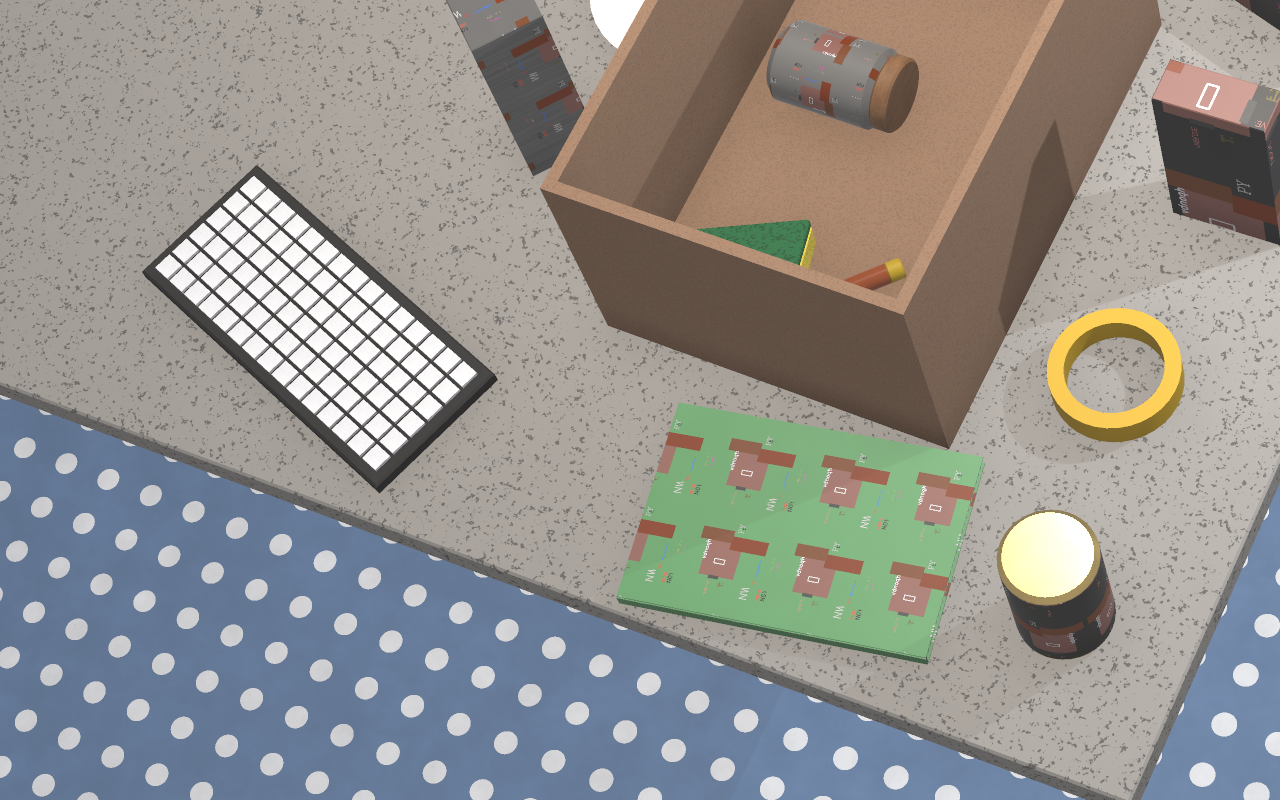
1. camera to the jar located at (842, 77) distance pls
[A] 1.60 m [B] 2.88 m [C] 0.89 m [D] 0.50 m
B
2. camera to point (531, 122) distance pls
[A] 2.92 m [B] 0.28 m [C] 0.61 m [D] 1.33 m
A
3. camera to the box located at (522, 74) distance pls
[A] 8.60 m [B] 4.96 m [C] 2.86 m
C
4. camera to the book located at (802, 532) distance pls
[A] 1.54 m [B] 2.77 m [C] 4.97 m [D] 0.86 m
B
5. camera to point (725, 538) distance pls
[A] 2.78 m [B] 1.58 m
A
